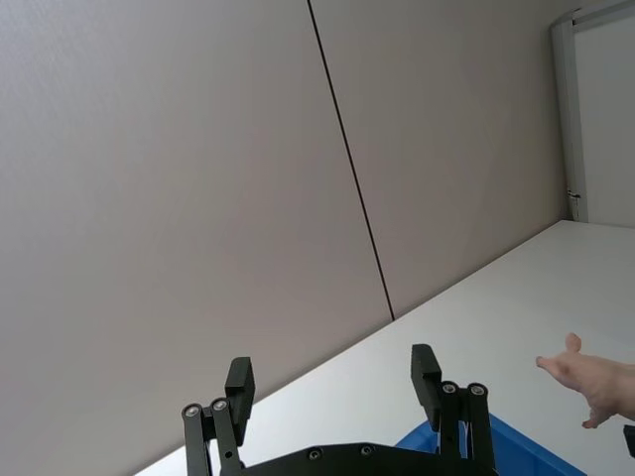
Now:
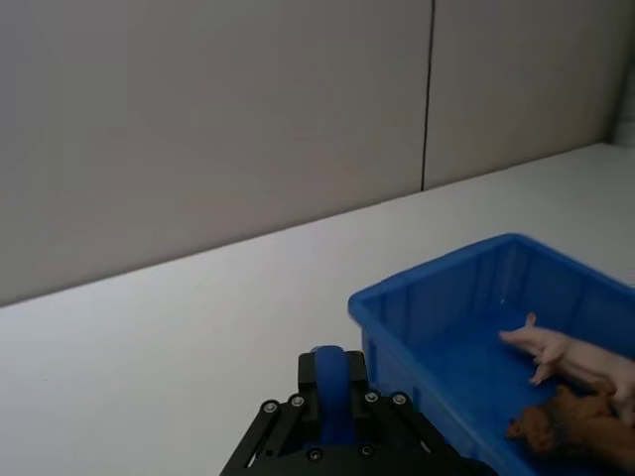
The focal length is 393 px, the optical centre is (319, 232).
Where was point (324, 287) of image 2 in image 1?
out of view
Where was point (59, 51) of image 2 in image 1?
[8, 316]
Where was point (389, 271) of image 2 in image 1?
hidden
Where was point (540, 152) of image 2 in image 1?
[501, 247]
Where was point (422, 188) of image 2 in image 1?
[393, 318]
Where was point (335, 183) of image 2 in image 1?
[300, 343]
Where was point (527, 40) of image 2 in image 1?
[450, 161]
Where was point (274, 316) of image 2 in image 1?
out of view
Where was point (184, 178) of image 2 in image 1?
[146, 386]
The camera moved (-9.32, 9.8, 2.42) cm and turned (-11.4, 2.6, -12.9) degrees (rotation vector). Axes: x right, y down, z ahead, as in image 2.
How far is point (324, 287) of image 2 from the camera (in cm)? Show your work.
Match in image 1: out of view, so can't triangulate
Estimated depth: about 40.4 cm
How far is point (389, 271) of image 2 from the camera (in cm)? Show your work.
Match in image 1: hidden, so can't triangulate
Estimated depth: about 42.3 cm
